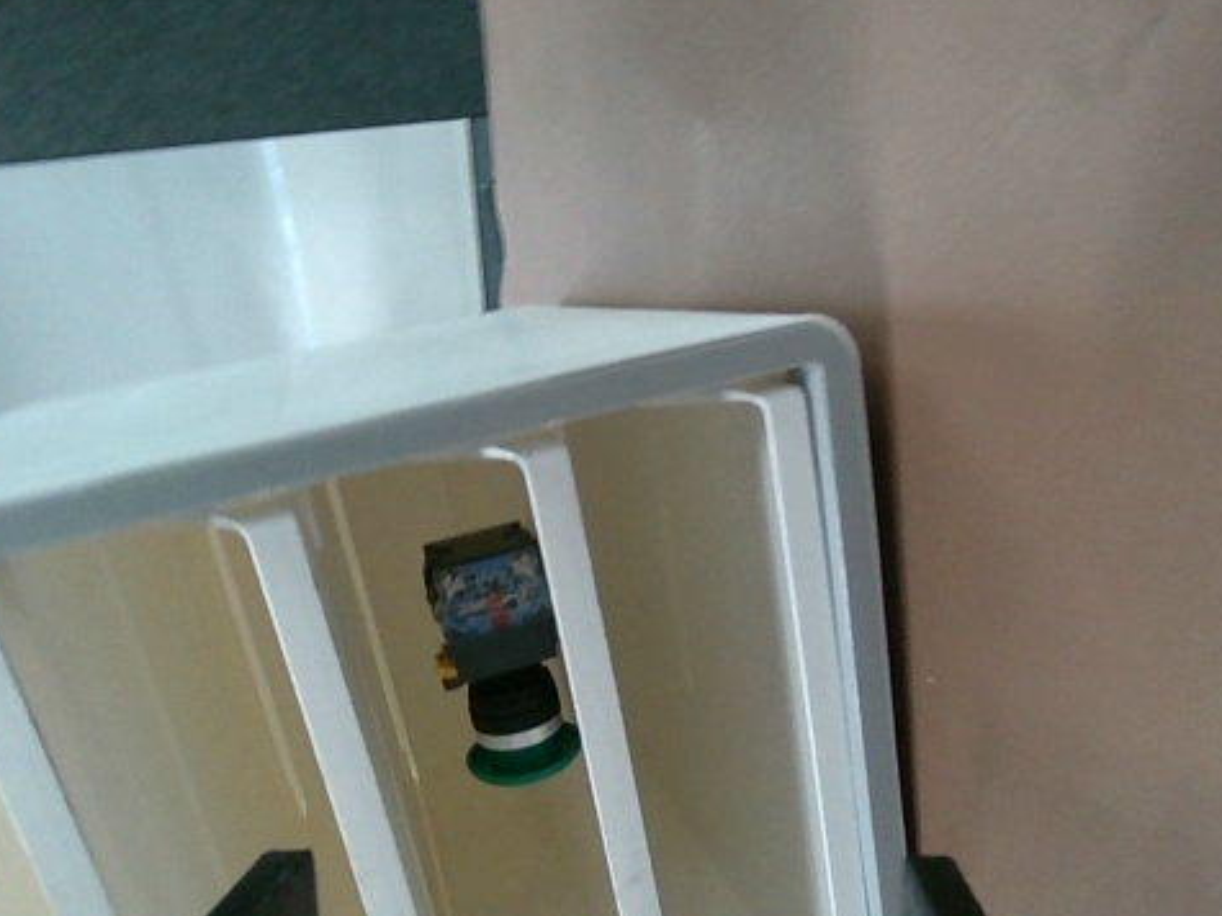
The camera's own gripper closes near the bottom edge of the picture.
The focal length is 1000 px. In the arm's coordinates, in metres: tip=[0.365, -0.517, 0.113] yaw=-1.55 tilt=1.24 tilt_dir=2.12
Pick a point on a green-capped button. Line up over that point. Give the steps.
Green-capped button: pixel (510, 672)
Where the gripper would land: (1160, 710)
Gap right in the picture ≈ -0.141 m
Gap up in the picture ≈ -0.067 m, after correcting for the viewing angle (in raw pixels, the point is above the landing spot)
Picture right, in the arm's axes = (cos(yaw), sin(yaw)) = (cos(-1.55), sin(-1.55)) = (0.021, -1.000)
Picture up, in the arm's axes = (-sin(yaw), cos(yaw)) = (1.000, 0.021)
Move = gap right * picture right + gap up * picture up = -0.141 * (0.021, -1.000) + (-0.067) * (1.000, 0.021) = (-0.070, 0.140) m
New position = tip + move = (0.365, -0.517) + (-0.070, 0.140) = (0.295, -0.377) m
Length of the move = sqrt((-0.070)^2 + 0.140^2) = 0.157 m
Already lined up (within 0.02 m)? 0.157 >= 0.02, so no
